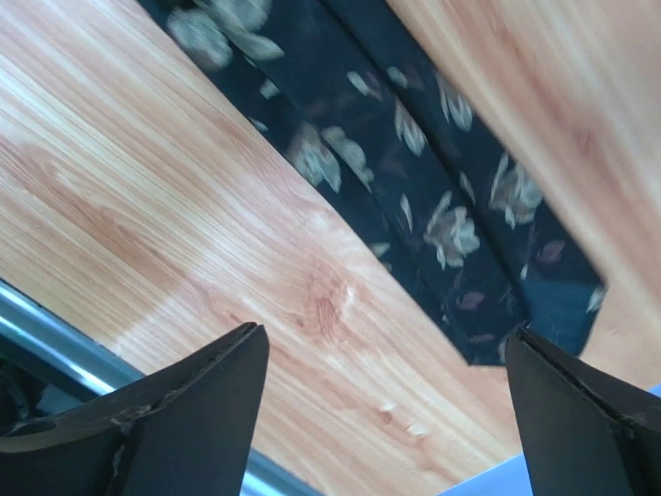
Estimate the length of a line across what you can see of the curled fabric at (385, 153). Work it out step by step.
Actual size ~ 7.1 cm
Endpoints: (330, 204), (455, 89)
Apparent size = sqrt((455 - 330)**2 + (204 - 89)**2) = 170 px
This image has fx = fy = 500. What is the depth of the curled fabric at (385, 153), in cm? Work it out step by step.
Depth = focal length * actual size / apparent size = 500 * 7.1 / 170 = 20.9 cm
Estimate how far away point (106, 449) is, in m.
0.07
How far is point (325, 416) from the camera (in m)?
0.30
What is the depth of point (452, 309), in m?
0.25
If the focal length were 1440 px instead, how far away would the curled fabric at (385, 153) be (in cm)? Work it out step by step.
Depth = focal length * actual size / apparent size = 1440 * 7.1 / 170 = 60.1 cm
